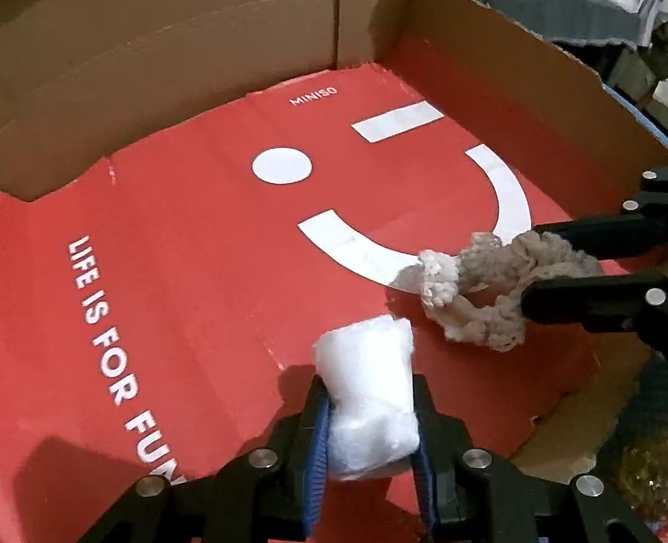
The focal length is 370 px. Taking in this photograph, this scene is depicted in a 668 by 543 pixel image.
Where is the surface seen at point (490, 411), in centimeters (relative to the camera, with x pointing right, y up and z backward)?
(6.0, -5.4, -12.8)

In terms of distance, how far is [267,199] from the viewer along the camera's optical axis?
7.23 inches

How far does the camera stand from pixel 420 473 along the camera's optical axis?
7.9 centimetres

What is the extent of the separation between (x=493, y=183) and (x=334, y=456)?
0.177 m

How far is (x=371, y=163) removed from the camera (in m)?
0.204

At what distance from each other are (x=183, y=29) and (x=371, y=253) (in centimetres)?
16.7

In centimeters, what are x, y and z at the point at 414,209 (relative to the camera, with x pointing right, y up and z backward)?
(4.0, 3.2, -18.6)

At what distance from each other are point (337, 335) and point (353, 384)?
1.6cm

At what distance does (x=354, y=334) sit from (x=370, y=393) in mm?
18

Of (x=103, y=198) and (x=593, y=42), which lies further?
(x=593, y=42)

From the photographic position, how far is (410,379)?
103 millimetres

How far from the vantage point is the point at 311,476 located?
0.073 meters

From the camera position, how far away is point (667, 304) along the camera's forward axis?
0.250 feet

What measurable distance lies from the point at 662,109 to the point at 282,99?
2487mm

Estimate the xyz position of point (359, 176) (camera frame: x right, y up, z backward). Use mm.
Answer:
(13, 52, -197)

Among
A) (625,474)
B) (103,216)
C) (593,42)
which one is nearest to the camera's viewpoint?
(625,474)

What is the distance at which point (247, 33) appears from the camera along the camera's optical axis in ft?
0.636

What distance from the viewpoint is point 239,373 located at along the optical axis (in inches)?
5.39

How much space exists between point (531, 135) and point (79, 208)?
0.917 ft

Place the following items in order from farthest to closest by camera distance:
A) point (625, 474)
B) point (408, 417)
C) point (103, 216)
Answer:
point (103, 216)
point (625, 474)
point (408, 417)

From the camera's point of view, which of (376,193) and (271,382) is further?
(376,193)

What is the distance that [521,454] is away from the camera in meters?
0.111

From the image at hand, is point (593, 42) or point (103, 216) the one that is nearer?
point (103, 216)
